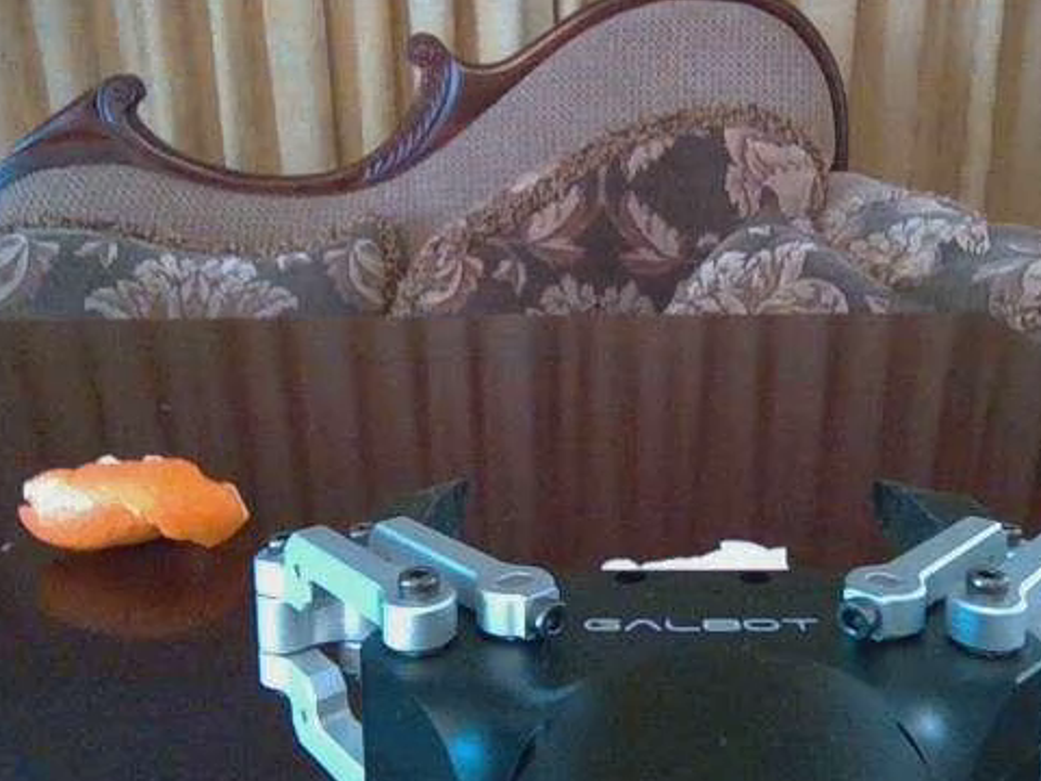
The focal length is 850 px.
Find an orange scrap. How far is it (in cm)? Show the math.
Position in the image: (131, 506)
Opposite edges: (134, 461), (134, 545)
Size in pixels = 545 - 461 = 84 px
Actual size: about 2.6 cm
Depth = focal length * actual size / size in pixels = 850 * 2.6 / 84 = 26.3 cm
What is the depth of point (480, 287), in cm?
137.3
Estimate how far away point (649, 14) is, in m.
1.57
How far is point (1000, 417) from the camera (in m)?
0.38
